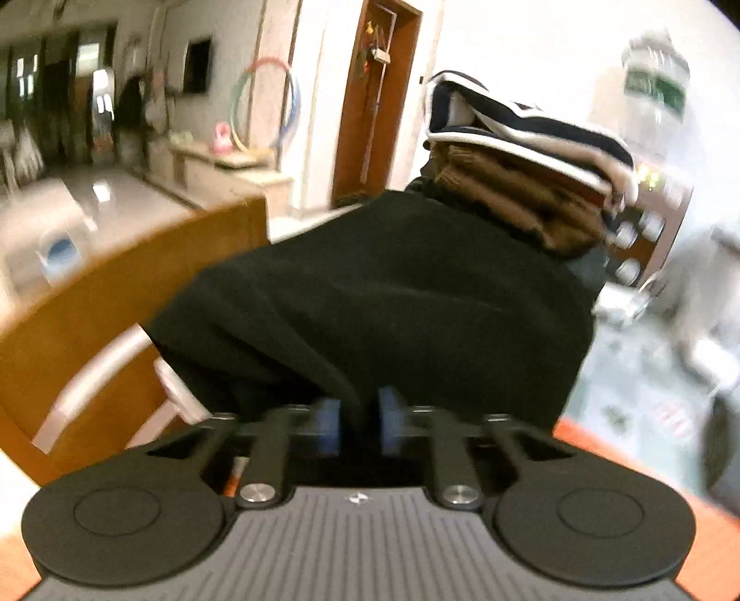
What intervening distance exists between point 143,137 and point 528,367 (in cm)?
484.7

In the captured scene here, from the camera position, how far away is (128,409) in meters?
0.30

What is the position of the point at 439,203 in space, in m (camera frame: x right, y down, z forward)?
(0.075, -0.103, 0.317)

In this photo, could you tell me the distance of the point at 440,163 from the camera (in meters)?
0.33

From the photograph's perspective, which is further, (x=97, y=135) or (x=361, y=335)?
(x=97, y=135)

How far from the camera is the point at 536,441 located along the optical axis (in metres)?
0.07

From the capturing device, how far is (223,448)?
0.07 metres

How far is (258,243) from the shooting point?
43.1 cm

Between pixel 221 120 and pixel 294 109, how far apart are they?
107.0cm

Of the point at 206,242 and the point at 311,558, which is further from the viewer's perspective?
the point at 206,242

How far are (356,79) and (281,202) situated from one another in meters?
1.31

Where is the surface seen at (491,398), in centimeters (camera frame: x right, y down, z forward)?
(7.0, 4.7, 17.2)

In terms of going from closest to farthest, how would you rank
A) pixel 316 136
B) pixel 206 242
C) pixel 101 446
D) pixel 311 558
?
pixel 311 558
pixel 101 446
pixel 206 242
pixel 316 136

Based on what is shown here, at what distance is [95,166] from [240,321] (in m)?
5.24

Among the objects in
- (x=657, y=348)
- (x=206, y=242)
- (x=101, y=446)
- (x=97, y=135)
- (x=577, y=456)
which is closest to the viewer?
(x=577, y=456)

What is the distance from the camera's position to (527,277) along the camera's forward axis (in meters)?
0.22

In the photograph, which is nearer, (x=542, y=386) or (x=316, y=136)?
(x=542, y=386)

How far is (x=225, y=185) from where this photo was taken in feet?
8.18

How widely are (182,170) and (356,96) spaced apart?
1.79 m

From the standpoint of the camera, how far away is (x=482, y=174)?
0.30 meters

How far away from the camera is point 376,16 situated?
7.351 ft

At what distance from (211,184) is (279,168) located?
0.62m

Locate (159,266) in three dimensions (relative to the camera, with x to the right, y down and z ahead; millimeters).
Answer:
(-221, -48, 330)
